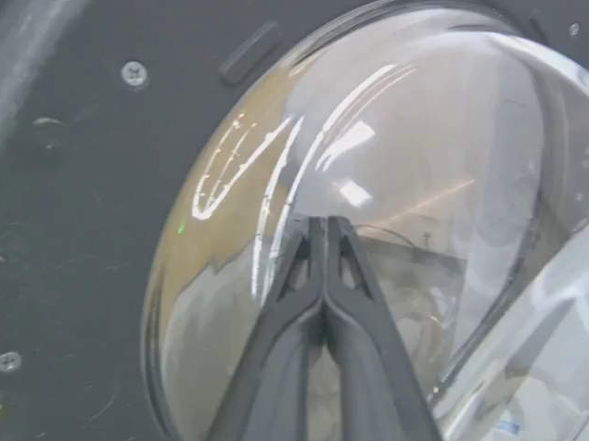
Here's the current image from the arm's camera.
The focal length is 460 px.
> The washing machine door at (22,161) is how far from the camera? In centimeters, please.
13.0 cm
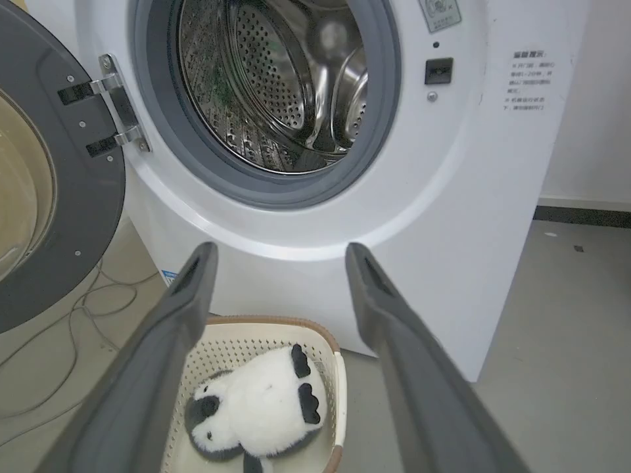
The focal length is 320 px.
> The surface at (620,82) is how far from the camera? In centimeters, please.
64.9 cm
